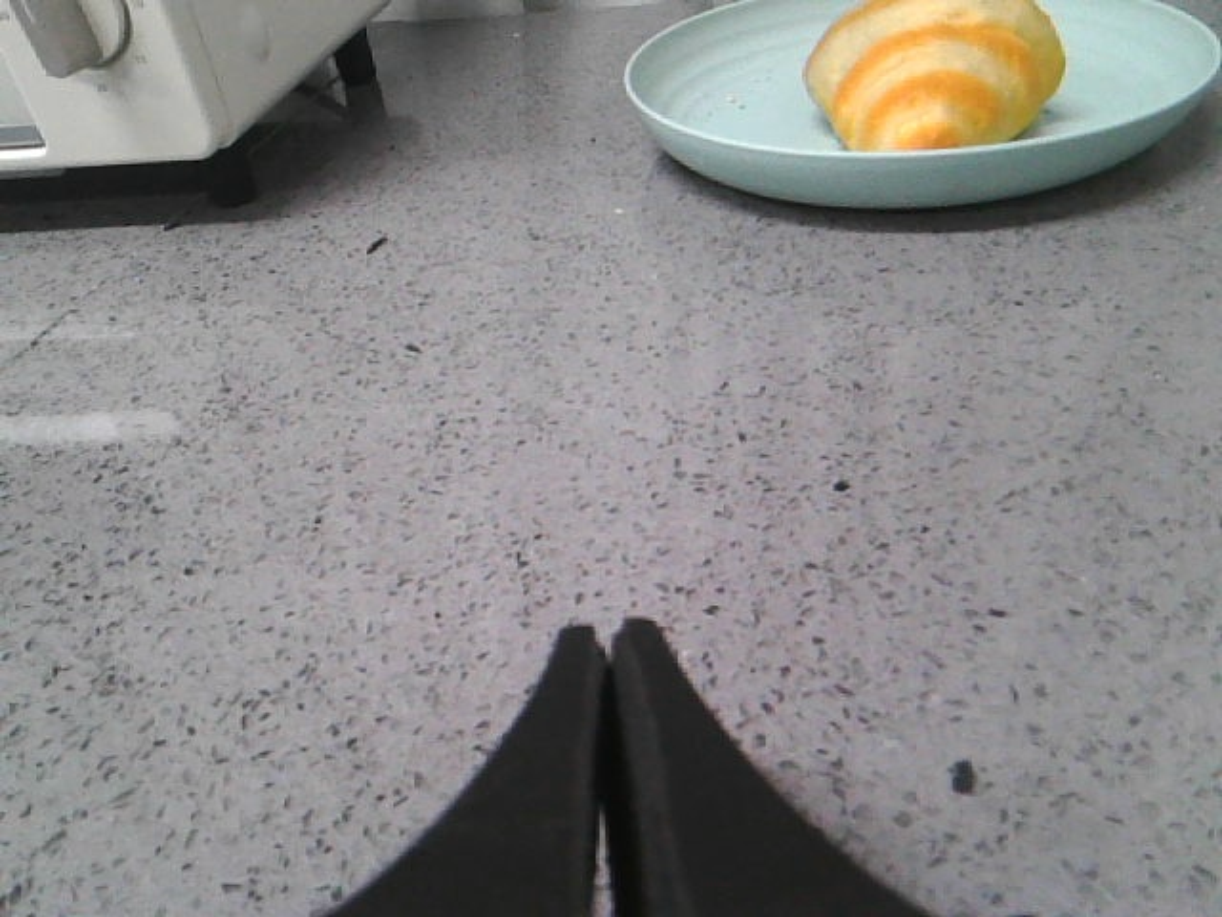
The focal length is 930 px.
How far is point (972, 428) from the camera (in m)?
0.212
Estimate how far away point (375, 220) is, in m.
0.339
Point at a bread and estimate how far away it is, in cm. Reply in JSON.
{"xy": [936, 65], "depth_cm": 29.3}
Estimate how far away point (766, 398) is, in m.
0.229
